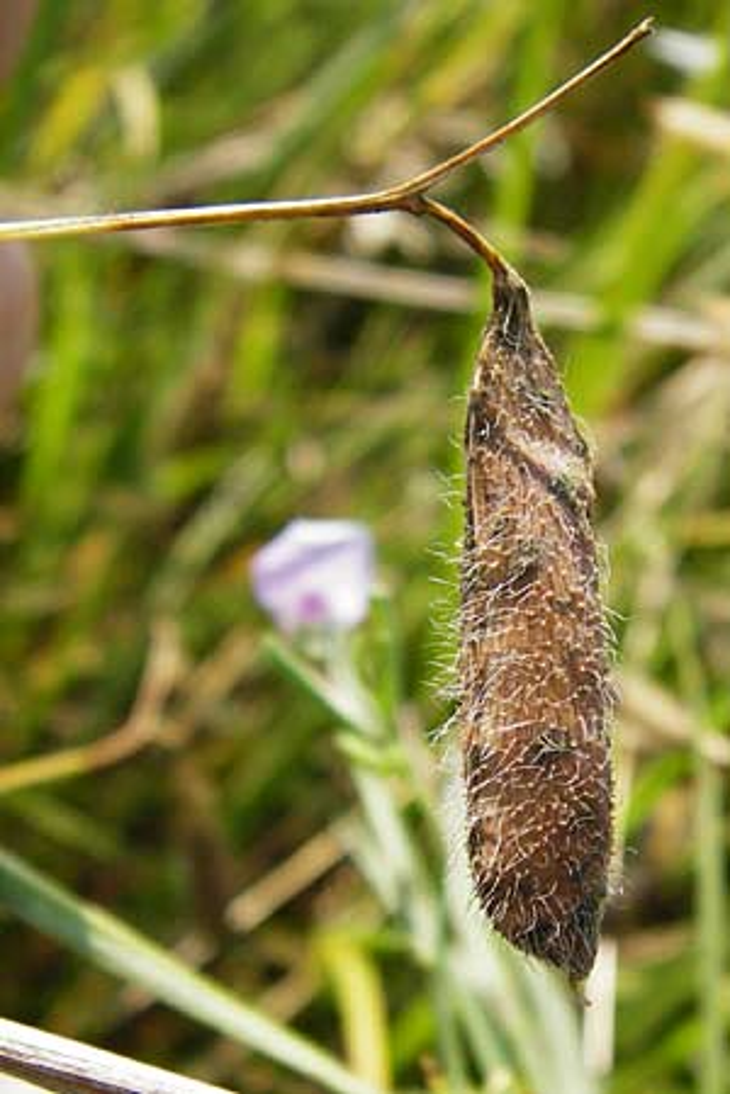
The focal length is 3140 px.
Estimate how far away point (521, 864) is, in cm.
14.9
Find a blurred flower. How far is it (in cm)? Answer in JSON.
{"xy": [315, 574], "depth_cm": 22.2}
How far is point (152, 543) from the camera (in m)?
0.299
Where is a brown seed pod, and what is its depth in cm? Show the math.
Pixel: (534, 652)
Endpoints: (514, 273), (553, 963)
Apparent span = sqrt((553 - 514)**2 + (963 - 273)**2) = 691 px
Physical span ~ 3.3 cm
Distance from the camera = focal length * physical span / apparent span = 3140 * 3.3 / 691 = 15.0 cm
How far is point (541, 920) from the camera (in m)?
0.150
